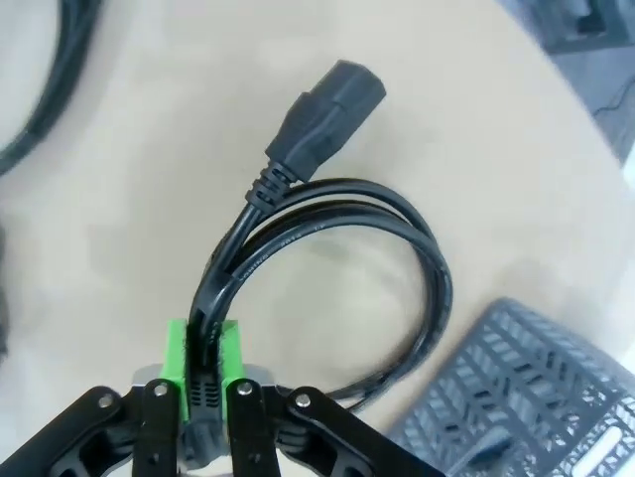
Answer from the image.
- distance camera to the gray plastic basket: 18.4 cm.
